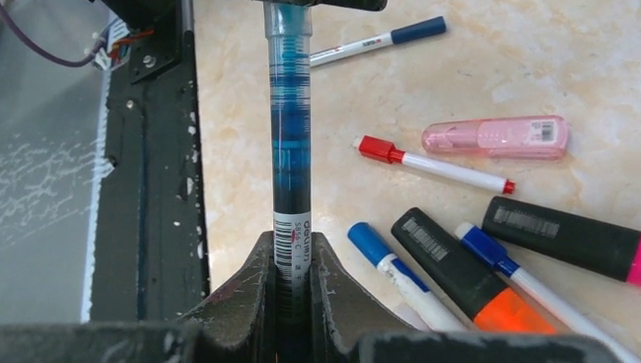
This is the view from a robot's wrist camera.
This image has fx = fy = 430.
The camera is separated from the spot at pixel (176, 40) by 46.7 cm.
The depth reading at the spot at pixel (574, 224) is 22.7 cm.
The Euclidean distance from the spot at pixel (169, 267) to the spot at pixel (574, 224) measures 28.8 cm.
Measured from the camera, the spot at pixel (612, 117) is 25.5 cm away.
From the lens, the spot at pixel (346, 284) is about 9.7 cm away.
